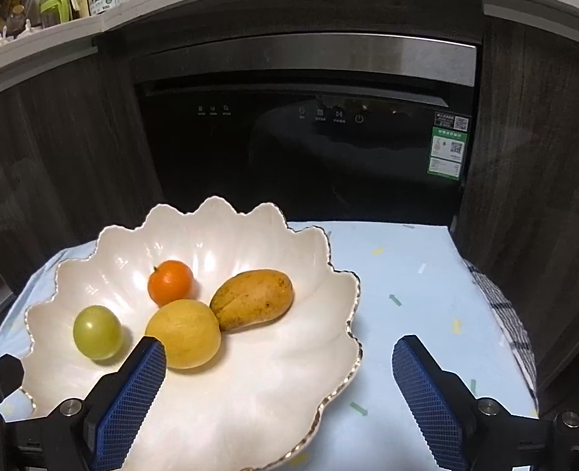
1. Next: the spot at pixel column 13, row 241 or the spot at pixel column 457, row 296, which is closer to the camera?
The spot at pixel column 457, row 296
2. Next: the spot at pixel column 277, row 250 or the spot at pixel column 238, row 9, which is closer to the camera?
The spot at pixel column 277, row 250
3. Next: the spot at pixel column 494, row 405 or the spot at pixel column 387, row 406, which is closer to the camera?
The spot at pixel column 494, row 405
